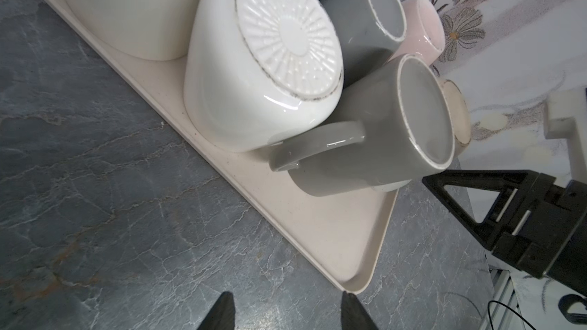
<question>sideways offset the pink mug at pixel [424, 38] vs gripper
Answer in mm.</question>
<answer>121 millimetres to the right</answer>
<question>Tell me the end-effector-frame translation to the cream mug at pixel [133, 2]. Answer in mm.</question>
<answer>83 millimetres to the left, 107 millimetres up, 88 millimetres forward</answer>
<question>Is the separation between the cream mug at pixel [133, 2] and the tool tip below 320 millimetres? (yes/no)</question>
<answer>yes</answer>
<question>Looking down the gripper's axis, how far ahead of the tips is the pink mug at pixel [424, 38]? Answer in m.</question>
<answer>0.168 metres</answer>
